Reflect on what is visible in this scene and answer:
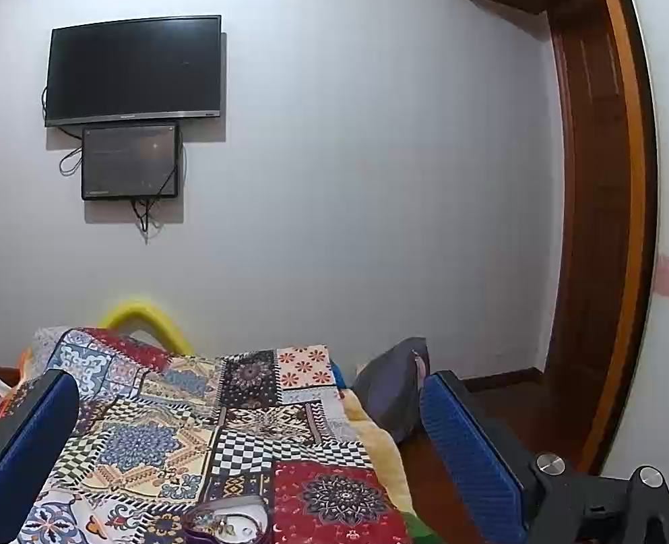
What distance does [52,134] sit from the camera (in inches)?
52.99

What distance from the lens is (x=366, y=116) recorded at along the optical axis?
167.9 cm

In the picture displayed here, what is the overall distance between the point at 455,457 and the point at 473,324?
2.019 meters

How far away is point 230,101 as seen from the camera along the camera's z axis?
1.525 meters

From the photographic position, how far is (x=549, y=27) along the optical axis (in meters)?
1.812

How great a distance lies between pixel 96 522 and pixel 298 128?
5.029 feet

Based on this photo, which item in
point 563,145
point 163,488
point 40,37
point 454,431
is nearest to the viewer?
point 454,431

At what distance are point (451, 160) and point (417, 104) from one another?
293mm

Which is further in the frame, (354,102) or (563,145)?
(563,145)

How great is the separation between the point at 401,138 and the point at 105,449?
1613 mm

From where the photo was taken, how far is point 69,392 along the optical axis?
0.313 feet

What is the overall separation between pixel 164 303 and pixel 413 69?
149.7 centimetres

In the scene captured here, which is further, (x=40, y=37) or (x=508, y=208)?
(x=508, y=208)

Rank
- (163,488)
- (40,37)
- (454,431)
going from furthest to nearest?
(40,37) > (163,488) > (454,431)

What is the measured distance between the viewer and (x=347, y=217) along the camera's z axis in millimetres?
1729

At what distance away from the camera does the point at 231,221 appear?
160.8 centimetres

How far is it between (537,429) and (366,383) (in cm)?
88.6

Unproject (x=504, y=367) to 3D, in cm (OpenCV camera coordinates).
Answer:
(95.9, 51.4, 212.6)

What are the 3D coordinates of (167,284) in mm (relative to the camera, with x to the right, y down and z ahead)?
(-670, 54, 1583)

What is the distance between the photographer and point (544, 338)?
6.960ft

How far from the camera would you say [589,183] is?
5.733 feet

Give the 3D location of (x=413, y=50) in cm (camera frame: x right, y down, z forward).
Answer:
(40.6, -98.6, 168.8)

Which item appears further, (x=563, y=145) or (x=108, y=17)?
(x=563, y=145)
